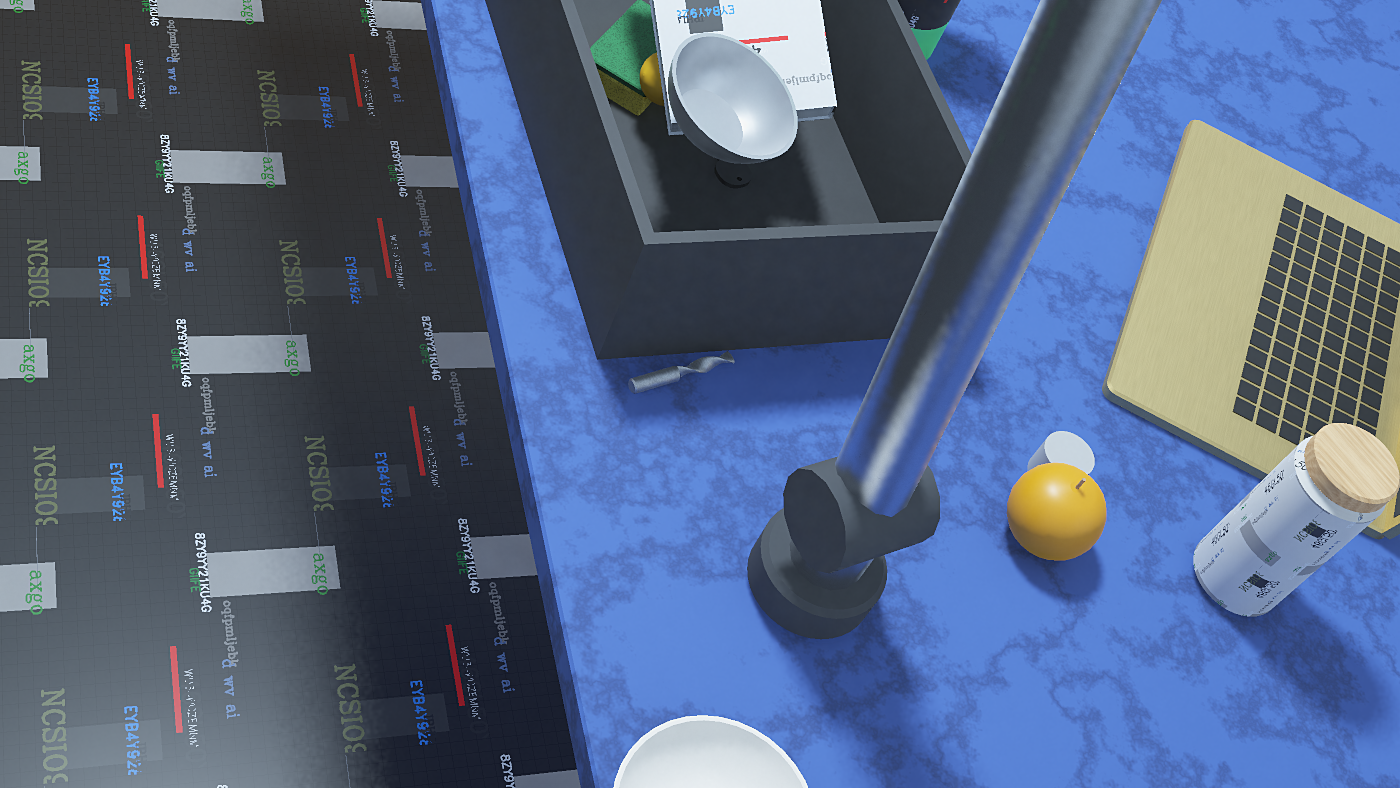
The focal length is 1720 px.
The distance from the camera to the laptop at 1262,312 comes out to 4.4 ft.
Measured from the camera, the bowl at 730,100 is 3.9 ft away.
Judging by eye, the jar at 1296,519 is 3.5 ft from the camera.
Seen from the camera, pixel 944,62 lies at a depth of 4.7 ft.
